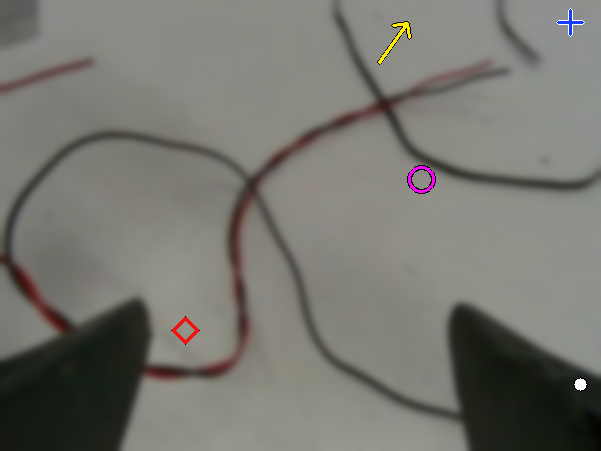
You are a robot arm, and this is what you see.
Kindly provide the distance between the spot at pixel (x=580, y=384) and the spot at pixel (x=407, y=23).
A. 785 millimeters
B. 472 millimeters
B
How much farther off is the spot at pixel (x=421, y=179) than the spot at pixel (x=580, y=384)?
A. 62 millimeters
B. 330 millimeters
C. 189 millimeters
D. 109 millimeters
B
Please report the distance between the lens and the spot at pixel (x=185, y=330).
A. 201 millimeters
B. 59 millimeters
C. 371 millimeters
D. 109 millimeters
C
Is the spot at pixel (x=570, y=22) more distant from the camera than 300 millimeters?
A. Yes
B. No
A
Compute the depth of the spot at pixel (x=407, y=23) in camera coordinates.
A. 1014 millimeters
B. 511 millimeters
B
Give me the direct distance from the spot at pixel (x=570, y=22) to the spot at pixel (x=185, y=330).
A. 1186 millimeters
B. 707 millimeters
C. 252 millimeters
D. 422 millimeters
D
